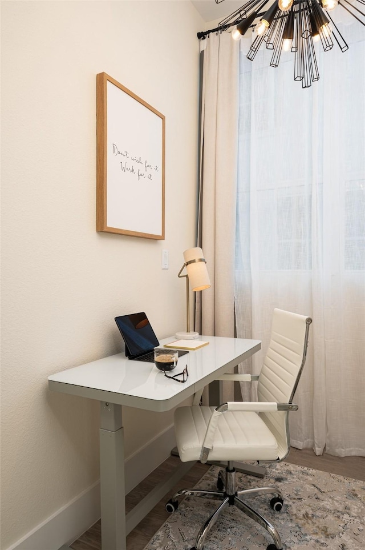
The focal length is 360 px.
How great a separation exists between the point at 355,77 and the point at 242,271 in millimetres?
1422

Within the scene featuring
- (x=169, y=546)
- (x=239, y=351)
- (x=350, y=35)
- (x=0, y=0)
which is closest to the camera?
(x=0, y=0)

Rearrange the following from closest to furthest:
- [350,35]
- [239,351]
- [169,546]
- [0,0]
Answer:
1. [0,0]
2. [169,546]
3. [239,351]
4. [350,35]

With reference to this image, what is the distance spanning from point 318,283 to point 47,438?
1781mm

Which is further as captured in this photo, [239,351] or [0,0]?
[239,351]

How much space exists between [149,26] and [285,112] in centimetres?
103

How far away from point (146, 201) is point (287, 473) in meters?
1.75

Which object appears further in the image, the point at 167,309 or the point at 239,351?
the point at 167,309

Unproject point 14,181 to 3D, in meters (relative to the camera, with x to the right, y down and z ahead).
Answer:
(-0.61, -0.34, 1.30)

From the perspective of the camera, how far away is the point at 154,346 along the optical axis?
1901 mm

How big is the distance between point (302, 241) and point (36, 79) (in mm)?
1797

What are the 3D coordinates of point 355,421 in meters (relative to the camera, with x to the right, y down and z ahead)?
(1.11, 0.94, 2.31)

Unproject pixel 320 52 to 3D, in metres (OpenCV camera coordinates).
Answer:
(0.91, -1.46, 2.36)

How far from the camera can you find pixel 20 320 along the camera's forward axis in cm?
133

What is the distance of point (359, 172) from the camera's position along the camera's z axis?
227cm

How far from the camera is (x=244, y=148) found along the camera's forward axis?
8.57 feet

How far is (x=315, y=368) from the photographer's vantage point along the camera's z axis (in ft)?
7.64

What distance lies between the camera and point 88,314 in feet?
5.44

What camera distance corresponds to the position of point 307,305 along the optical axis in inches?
94.9

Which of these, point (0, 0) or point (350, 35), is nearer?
point (0, 0)

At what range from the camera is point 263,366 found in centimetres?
190

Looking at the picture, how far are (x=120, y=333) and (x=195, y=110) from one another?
182cm

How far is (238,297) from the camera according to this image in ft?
8.59
